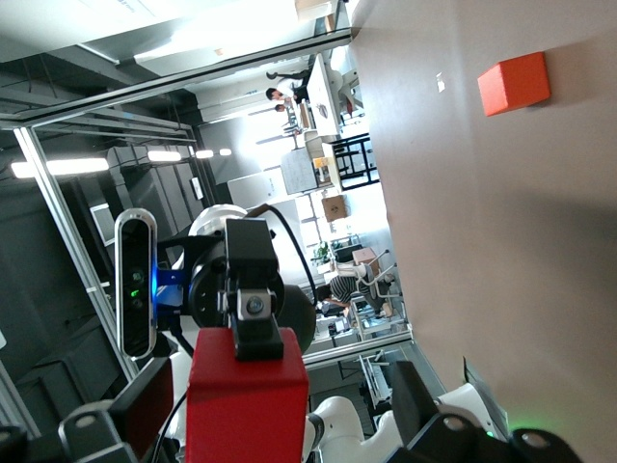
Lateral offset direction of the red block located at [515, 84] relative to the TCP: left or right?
right
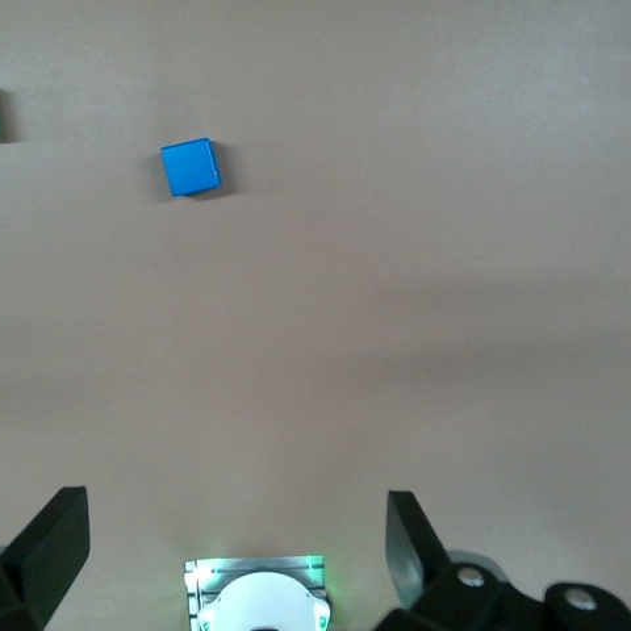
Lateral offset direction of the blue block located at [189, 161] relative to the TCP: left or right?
left
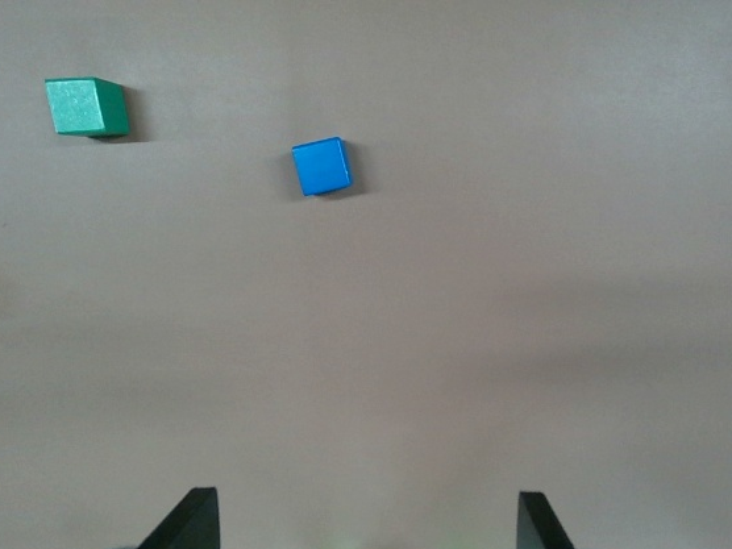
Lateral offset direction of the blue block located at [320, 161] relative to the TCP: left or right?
left
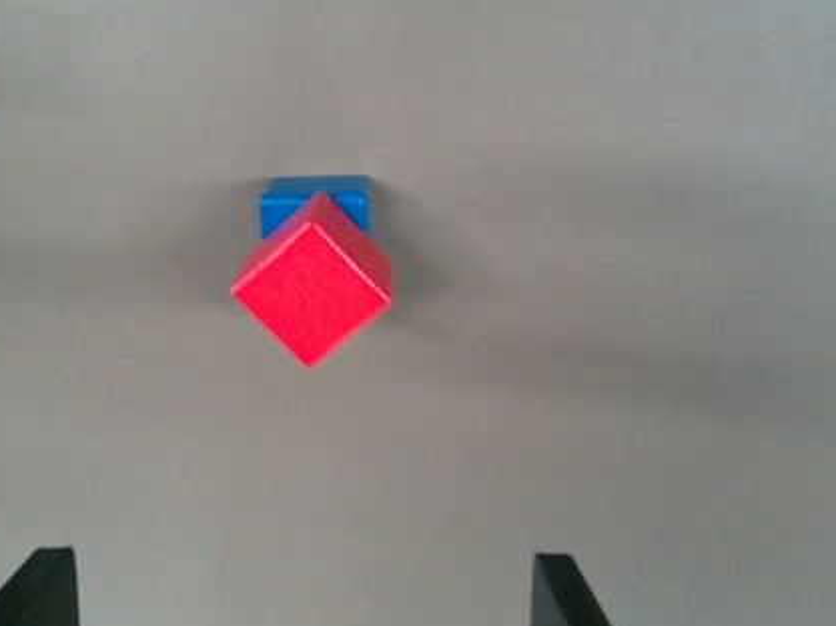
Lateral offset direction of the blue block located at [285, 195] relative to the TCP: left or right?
left
